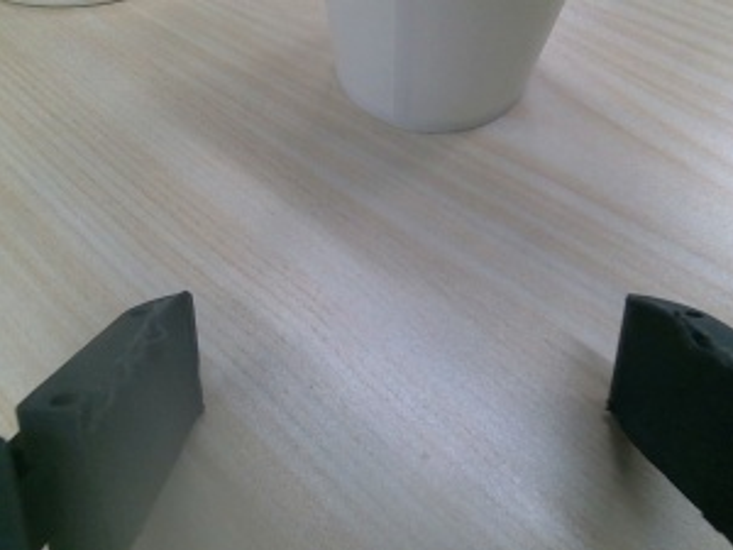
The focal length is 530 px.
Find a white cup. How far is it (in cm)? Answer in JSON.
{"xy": [436, 55], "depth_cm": 12.3}
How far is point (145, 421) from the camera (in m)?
0.07
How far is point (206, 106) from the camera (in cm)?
14.6
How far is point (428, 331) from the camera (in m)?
0.11
